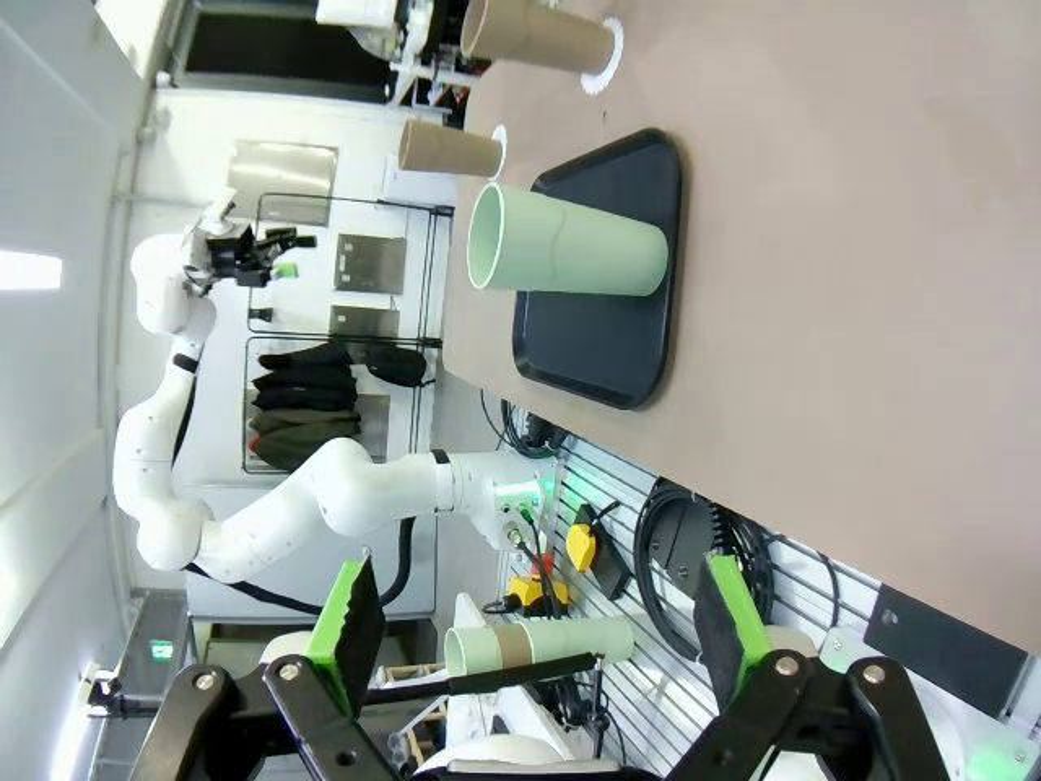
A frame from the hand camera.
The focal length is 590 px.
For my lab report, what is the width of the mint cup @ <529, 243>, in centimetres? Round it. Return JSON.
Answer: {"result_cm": 7}
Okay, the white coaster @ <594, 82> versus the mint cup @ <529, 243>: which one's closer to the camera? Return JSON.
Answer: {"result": "mint cup"}
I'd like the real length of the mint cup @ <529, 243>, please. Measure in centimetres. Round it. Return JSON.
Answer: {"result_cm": 17}
